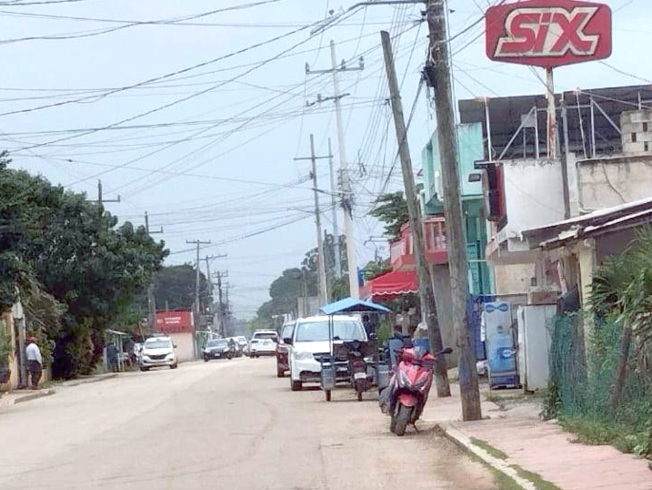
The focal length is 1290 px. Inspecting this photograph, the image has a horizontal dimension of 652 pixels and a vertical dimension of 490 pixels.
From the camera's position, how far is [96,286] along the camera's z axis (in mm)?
57566

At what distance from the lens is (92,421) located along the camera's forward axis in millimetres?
25022

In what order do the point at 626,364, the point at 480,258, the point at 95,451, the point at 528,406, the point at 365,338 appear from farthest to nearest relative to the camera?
1. the point at 480,258
2. the point at 365,338
3. the point at 528,406
4. the point at 95,451
5. the point at 626,364

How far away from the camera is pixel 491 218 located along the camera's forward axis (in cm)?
3054

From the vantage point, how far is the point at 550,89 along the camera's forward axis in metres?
27.5

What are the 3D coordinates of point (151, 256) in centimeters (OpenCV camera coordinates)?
(-818, 53, 6103)

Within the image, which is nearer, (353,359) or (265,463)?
(265,463)

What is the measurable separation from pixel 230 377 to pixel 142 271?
15.5 m

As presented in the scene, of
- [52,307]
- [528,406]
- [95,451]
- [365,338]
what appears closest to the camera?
[95,451]

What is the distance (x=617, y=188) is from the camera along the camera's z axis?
2881 centimetres

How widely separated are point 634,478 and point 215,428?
10.4m

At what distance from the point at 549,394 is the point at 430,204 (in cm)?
2617

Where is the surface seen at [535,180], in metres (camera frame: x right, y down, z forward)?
(4.95, -1.52, 30.47)

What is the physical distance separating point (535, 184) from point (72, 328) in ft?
107

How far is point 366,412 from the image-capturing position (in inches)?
964

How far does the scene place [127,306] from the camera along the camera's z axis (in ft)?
199

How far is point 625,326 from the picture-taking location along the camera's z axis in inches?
518

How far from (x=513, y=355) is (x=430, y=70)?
921 centimetres

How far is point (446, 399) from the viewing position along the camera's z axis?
2674 centimetres

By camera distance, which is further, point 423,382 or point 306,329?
point 306,329

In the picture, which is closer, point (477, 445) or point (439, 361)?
point (477, 445)

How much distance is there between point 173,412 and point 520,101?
17469 mm

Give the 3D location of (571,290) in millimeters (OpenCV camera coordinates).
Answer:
(4397, 823, 23057)
